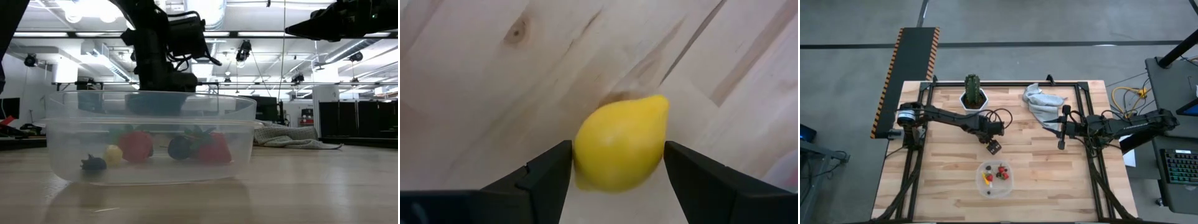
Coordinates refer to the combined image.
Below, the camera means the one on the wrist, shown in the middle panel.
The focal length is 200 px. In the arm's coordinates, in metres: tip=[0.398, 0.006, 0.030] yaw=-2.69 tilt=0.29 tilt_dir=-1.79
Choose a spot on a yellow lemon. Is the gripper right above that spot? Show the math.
Yellow lemon: pixel (621, 140)
Where the gripper would land: (619, 148)
Error right in the picture: about -0.002 m
Error up in the picture: about 0.009 m
Picture right, in the arm's axes = (cos(yaw), sin(yaw)) = (cos(-2.69), sin(-2.69)) = (-0.900, -0.436)
Picture up, in the arm's axes = (-sin(yaw), cos(yaw)) = (0.436, -0.900)
Move = error right * picture right + error up * picture up = -0.002 * (-0.900, -0.436) + 0.009 * (0.436, -0.900) = (0.006, -0.007) m
New position = tip + move = (0.398, 0.006) + (0.006, -0.007) = (0.404, -0.001) m
Distance to move = sqrt(0.006^2 + (-0.007)^2) = 0.009 m
Lined up (within 0.02 m)? 0.009 < 0.02, so yes
